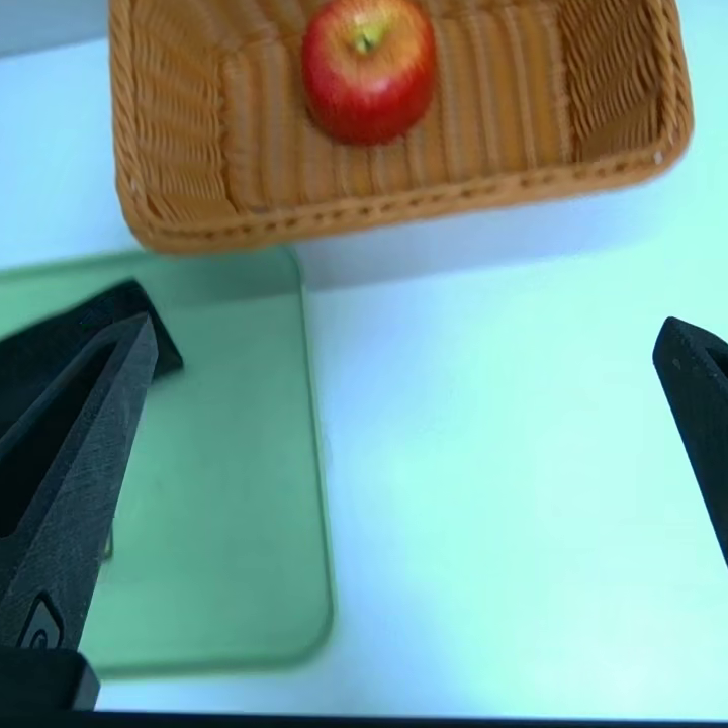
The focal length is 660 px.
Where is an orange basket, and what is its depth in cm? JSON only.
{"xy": [558, 117], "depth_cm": 39.7}
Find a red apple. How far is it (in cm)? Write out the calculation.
Pixel: (369, 38)
Endpoints: (302, 72), (434, 72)
Apparent span = 434 - 302 = 132 px
Actual span ≈ 7.4 cm
Distance from the camera = focal length × actual span / apparent span = 660 × 7.4 / 132 = 37.0 cm
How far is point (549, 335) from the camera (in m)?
0.40
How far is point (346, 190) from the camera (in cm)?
41.4
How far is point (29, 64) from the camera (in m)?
0.47
